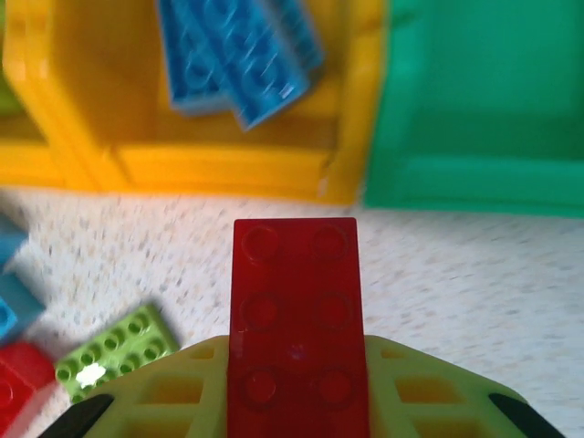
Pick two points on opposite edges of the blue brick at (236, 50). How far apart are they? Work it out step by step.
Physical size ≈ 3.3 cm
Edges: (209, 68), (277, 25)
Size in pixels = √((277 - 209)² + (68 - 25)²) = 80 px
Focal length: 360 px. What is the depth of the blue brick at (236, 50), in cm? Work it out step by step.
Distance = focal length · physical size / size in pixels = 360 · 3.3 / 80 = 14.8 cm
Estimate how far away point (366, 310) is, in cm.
18.9
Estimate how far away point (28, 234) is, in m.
0.207
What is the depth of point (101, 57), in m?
0.147
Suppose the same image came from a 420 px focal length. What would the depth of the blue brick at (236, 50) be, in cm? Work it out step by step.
Distance = focal length · physical size / size in pixels = 420 · 3.3 / 80 = 17.3 cm
